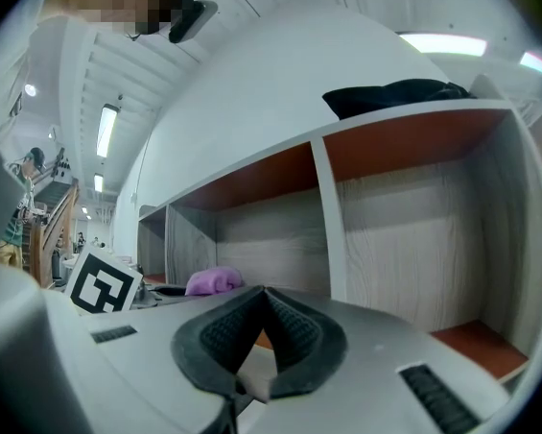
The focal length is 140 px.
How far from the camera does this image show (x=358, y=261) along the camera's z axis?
0.674 feet

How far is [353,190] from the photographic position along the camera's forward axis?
0.222 m

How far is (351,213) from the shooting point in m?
0.220

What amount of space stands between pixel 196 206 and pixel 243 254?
0.157 meters

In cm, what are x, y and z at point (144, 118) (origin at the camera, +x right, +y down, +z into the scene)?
(-192.1, -151.1, 147.7)

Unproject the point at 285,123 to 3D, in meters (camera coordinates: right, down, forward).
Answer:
(0.037, -0.227, 0.314)

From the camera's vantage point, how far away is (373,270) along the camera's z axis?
0.630 ft

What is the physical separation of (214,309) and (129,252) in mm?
1730

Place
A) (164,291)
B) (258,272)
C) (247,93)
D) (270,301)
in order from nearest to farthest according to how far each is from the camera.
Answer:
1. (270,301)
2. (164,291)
3. (258,272)
4. (247,93)

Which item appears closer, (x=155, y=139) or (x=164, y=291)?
(x=164, y=291)

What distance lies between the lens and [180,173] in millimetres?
566

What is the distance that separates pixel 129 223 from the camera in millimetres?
1181

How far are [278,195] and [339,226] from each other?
190 mm

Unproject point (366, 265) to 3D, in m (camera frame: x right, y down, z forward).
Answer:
(0.150, 0.076, 0.198)

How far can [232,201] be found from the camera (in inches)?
11.84

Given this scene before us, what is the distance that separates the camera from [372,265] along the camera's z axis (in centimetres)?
19.4

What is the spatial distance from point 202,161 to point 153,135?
136.2cm

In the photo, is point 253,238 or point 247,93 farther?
point 247,93

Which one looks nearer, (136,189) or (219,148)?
(219,148)

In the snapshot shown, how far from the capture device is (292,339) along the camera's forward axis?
0.235ft

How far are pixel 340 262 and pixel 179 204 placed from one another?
1.028 feet

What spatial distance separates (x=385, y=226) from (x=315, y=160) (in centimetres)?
16.5

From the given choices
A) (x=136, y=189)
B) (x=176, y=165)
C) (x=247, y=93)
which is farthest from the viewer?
(x=136, y=189)
